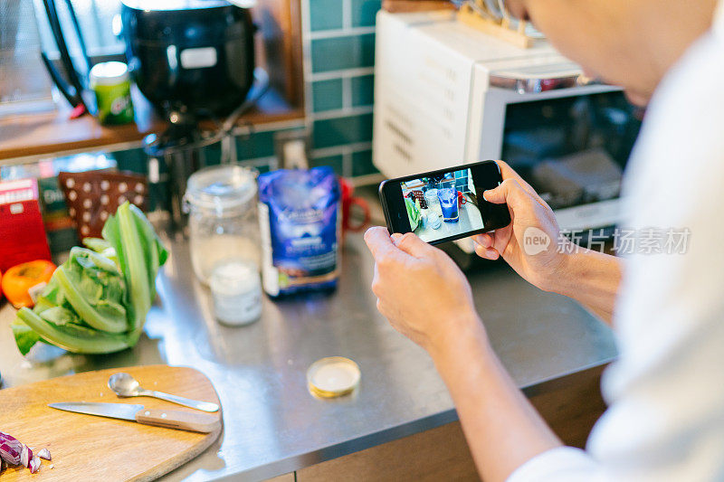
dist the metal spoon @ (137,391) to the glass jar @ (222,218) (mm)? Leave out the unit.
295
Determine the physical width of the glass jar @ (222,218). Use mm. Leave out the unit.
90
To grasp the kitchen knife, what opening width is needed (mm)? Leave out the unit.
20
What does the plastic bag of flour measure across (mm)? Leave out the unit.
102
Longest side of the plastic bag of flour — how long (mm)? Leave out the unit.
158
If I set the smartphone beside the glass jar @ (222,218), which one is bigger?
glass jar
